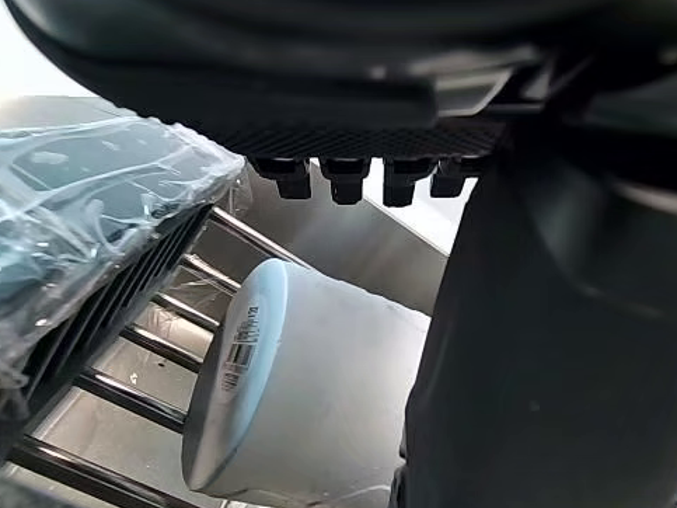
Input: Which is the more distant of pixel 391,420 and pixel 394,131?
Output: pixel 391,420
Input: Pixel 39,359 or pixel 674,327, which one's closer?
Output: pixel 674,327
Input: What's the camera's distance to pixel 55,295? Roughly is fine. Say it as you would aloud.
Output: eight centimetres
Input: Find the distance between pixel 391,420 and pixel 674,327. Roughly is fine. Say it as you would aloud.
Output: ten centimetres
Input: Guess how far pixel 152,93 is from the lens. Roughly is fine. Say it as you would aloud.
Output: six centimetres
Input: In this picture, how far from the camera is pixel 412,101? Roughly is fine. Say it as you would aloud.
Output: six centimetres
